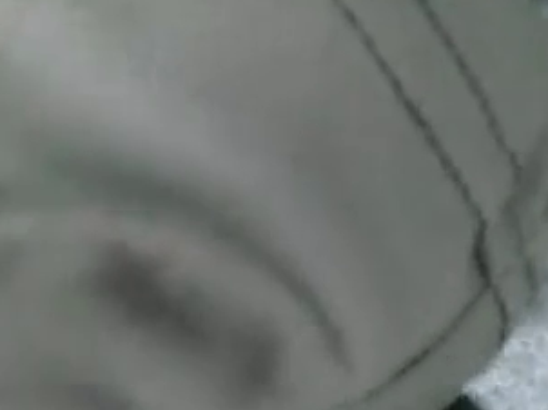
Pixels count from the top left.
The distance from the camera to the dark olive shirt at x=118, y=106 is 104 millimeters.
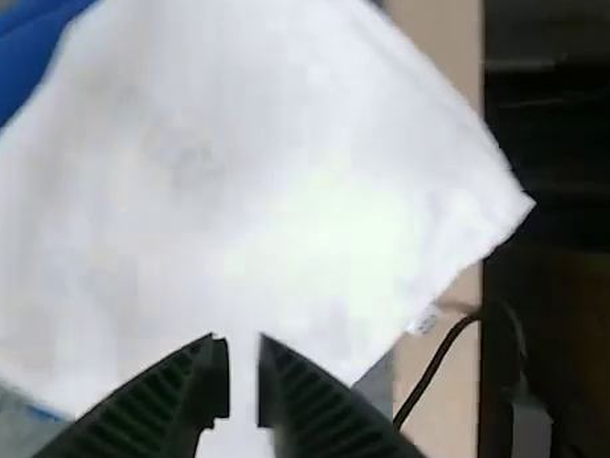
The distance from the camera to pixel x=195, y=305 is 255 millimeters.
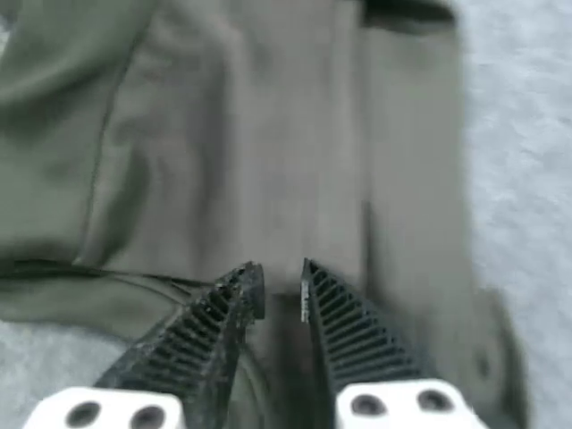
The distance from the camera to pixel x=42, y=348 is 155 millimeters.
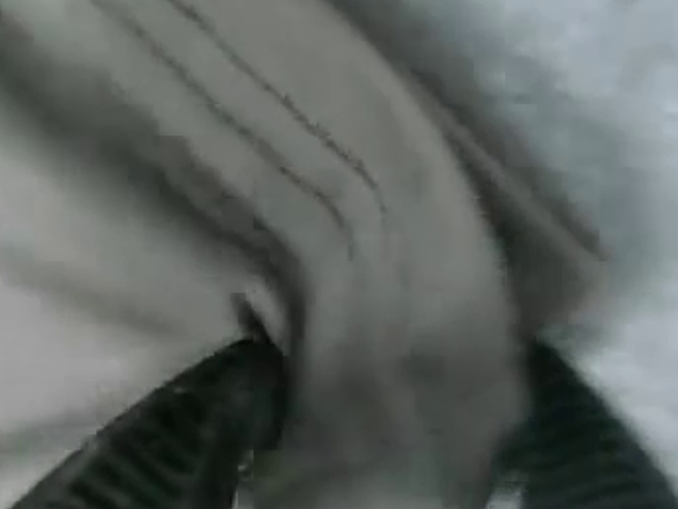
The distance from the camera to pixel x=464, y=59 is 103 millimeters.
